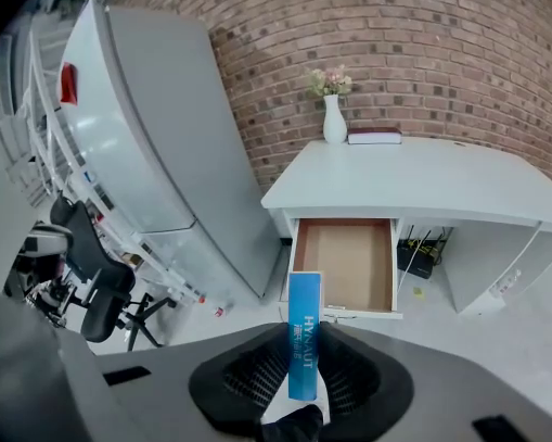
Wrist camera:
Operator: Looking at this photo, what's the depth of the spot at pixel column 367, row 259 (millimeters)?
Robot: 489
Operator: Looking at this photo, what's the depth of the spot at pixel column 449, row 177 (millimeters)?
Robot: 324
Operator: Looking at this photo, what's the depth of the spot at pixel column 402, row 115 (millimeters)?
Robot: 623
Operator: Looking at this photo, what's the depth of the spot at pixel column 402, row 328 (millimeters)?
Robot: 626
